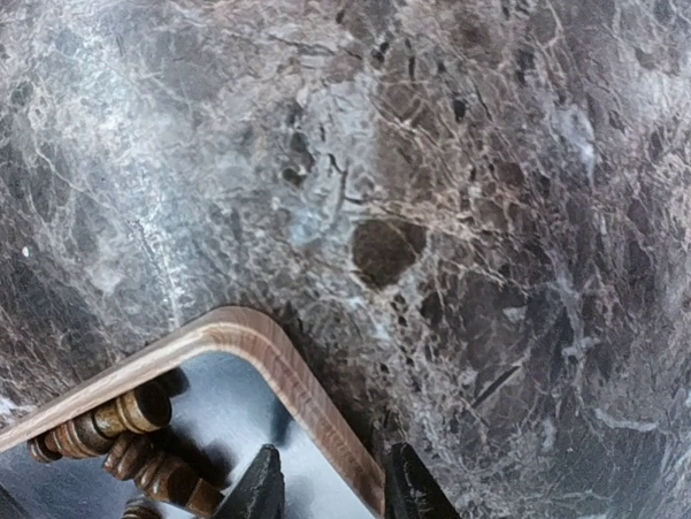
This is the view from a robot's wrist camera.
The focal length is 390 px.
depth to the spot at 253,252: 8 cm
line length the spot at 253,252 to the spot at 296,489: 7 cm
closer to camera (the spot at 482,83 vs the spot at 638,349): The spot at 482,83
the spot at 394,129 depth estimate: 8 cm
